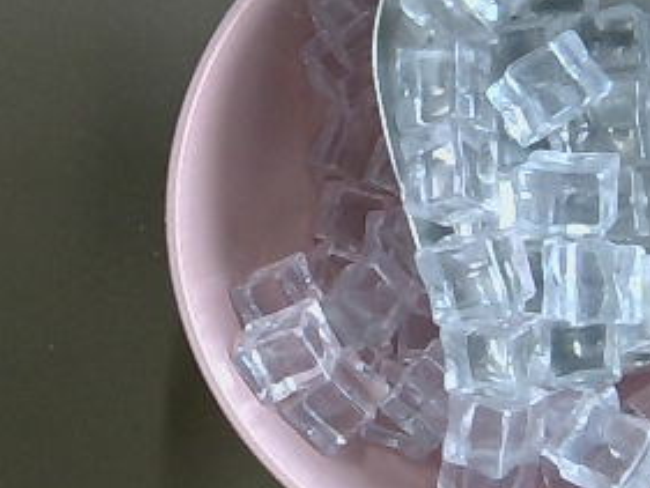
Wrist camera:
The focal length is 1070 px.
Looking at this photo, is the spot at pixel (440, 389) farther from the camera than the spot at pixel (126, 239)?
No.
How far away from the viewer does the spot at pixel (5, 169) sit (mm)? No need to be exact. Number only.
379
How far into the scene is the spot at pixel (533, 398), counting from the camera (mm)? No need to be exact. Number only.
299
